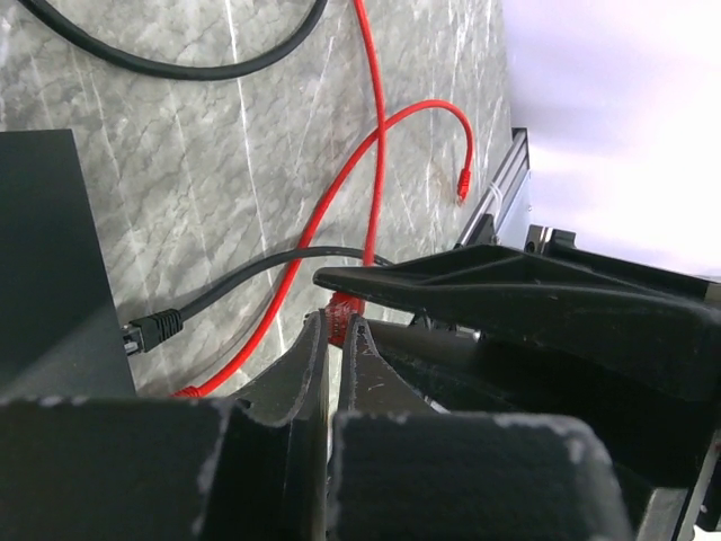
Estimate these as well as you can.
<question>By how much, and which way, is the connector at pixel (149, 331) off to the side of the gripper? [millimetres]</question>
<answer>85 mm left</answer>
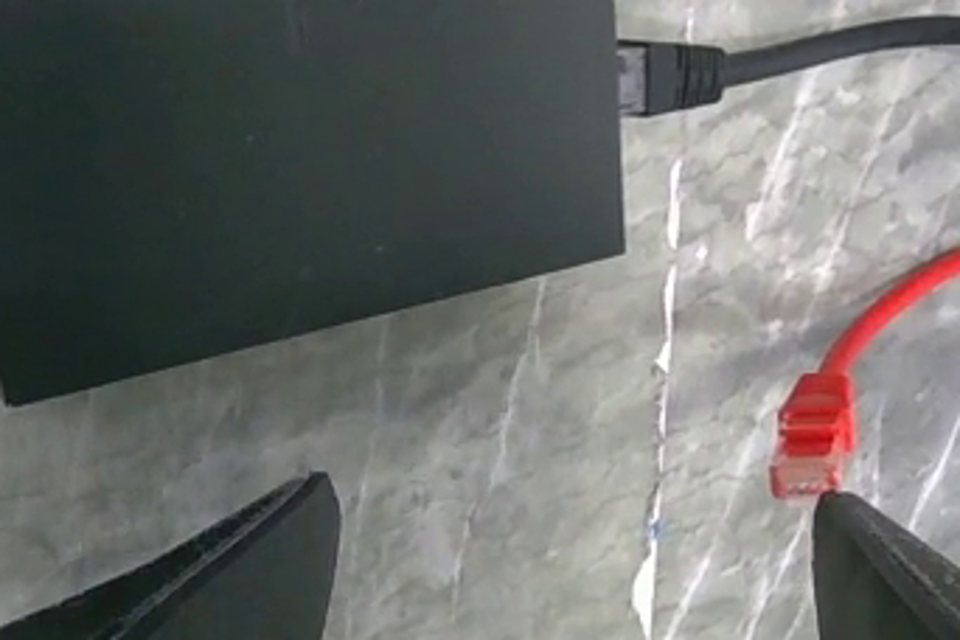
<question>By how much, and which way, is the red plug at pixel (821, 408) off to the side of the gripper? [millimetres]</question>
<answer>45 mm right</answer>
